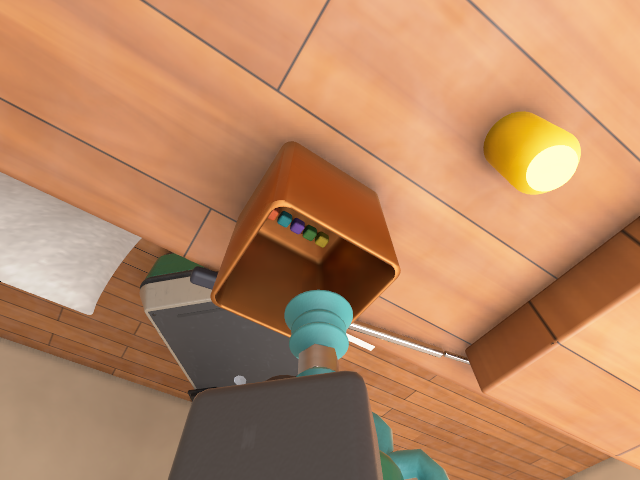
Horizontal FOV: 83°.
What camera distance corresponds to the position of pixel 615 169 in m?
0.26

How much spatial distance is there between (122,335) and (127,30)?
1.43 meters

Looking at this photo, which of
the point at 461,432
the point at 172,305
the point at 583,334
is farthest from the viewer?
the point at 461,432

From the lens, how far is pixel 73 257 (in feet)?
2.78

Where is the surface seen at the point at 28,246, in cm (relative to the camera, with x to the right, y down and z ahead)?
(-63.9, 1.4, 79.7)

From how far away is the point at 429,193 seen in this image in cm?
26.8

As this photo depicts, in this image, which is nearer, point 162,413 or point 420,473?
point 420,473

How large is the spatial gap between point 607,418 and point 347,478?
16.59 inches

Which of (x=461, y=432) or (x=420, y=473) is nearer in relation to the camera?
(x=420, y=473)

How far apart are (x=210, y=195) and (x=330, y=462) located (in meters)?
0.24

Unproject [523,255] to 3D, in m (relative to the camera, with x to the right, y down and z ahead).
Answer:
(0.168, 0.013, 0.300)

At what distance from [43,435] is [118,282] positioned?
0.59 meters

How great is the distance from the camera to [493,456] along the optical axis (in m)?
1.91

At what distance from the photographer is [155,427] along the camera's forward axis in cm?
146.8

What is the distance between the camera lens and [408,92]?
22.9cm

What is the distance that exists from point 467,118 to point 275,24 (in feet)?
0.44

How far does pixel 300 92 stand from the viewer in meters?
0.23

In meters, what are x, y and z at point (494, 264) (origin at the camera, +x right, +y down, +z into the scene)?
(0.146, 0.021, 0.305)

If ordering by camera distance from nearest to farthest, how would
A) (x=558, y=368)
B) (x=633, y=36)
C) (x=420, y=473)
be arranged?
(x=420, y=473) → (x=633, y=36) → (x=558, y=368)

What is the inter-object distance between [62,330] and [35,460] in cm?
42.3

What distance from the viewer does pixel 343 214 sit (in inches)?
7.79

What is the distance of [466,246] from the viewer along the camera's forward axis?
0.966ft

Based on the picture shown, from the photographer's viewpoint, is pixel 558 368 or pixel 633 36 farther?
pixel 558 368
